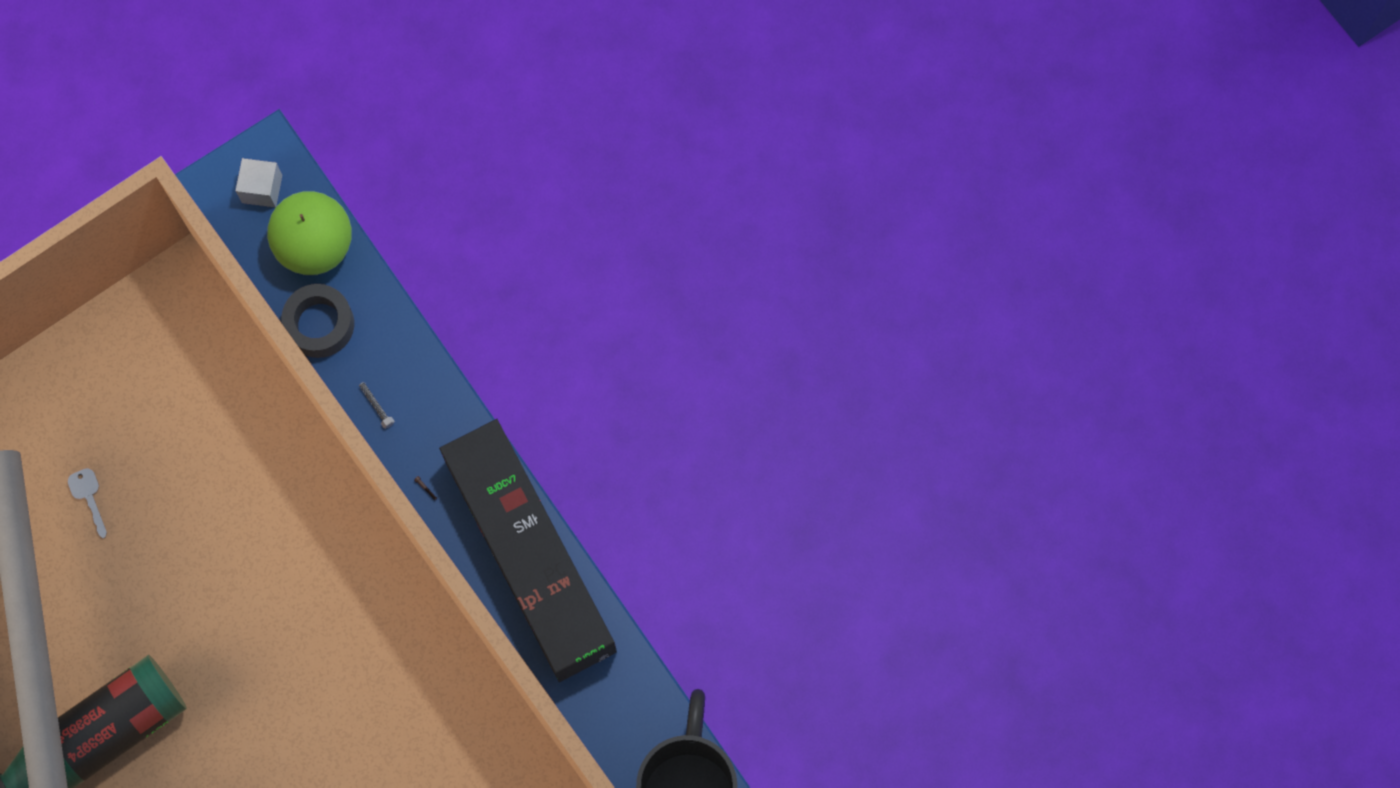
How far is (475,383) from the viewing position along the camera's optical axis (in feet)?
8.764

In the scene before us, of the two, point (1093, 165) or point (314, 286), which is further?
point (1093, 165)

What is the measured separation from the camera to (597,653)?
171.7 centimetres

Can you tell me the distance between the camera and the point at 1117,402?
8.727 ft

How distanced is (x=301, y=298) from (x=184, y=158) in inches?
39.32

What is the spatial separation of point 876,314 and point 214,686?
3.682 feet

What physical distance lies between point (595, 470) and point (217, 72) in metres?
0.625

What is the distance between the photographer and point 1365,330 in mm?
2680

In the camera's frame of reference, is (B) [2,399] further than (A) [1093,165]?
No

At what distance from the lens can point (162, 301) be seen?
182.1 centimetres

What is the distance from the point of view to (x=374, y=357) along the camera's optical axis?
181.1 cm

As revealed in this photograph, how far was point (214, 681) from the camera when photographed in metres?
1.745

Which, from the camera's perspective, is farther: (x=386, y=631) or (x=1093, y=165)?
(x=1093, y=165)

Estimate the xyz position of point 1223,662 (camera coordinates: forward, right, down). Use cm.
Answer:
(258.3, 54.3, 27.9)

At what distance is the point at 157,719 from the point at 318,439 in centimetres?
23.1

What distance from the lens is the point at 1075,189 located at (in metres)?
2.726

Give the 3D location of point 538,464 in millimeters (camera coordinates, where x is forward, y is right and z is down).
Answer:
(2646, -172, 75)
